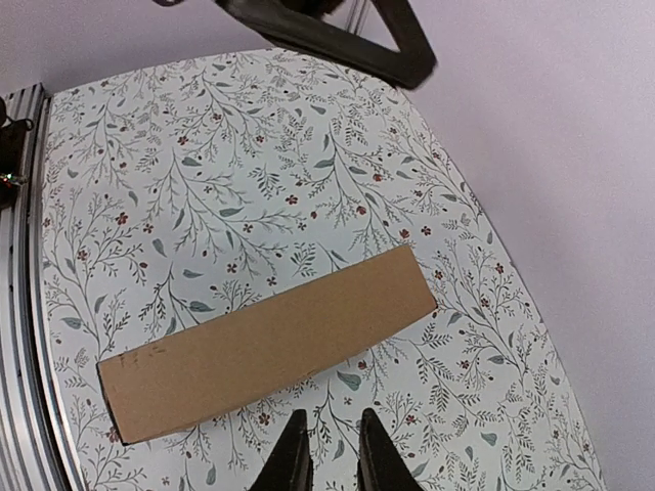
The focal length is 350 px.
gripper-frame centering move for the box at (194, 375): 8.8 centimeters left / 7.8 centimeters down.
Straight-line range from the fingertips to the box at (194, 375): 14.8 centimeters.
